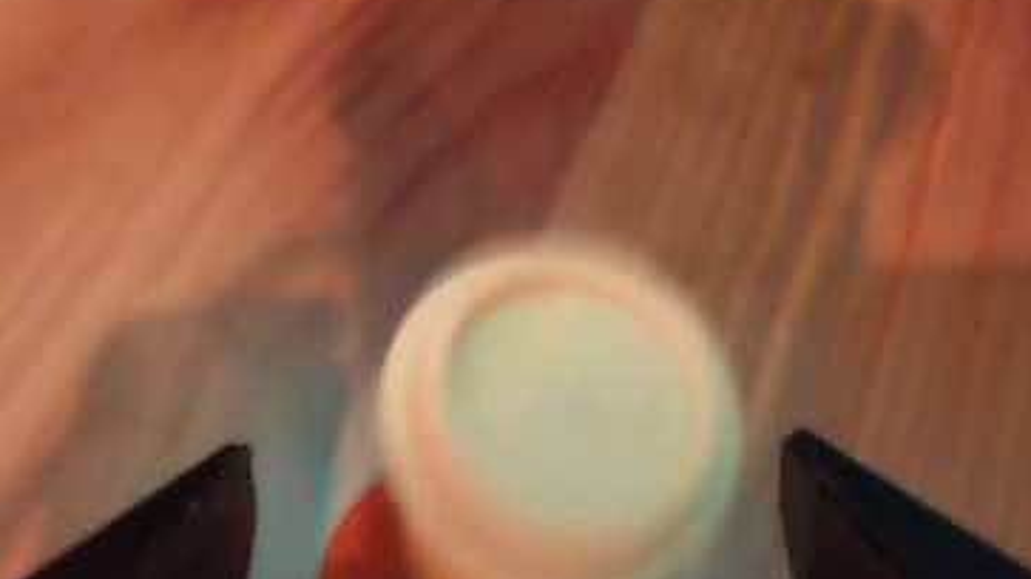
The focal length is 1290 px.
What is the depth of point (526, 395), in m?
0.125
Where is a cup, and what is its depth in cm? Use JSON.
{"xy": [555, 395], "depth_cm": 12.6}
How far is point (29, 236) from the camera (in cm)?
17.3
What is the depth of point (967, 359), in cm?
18.5
